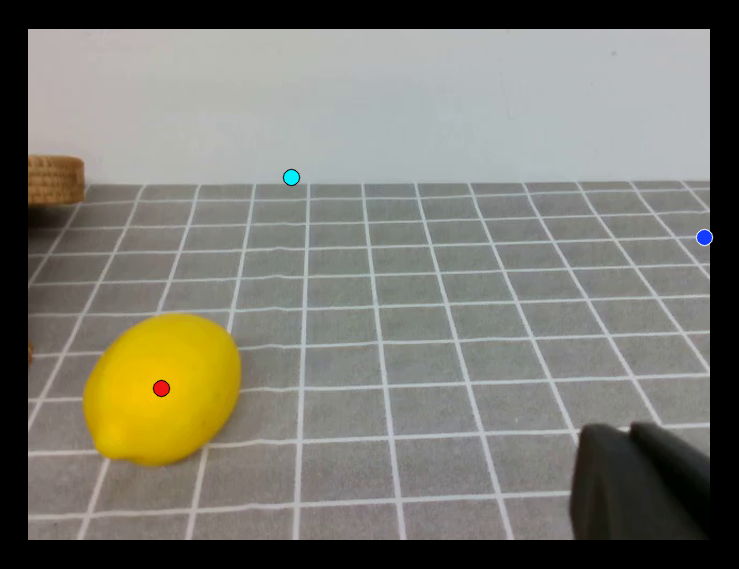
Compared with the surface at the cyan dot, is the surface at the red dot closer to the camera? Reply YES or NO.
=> YES
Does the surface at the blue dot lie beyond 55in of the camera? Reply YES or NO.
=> NO
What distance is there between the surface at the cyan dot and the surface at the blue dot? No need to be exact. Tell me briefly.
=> About 15in apart.
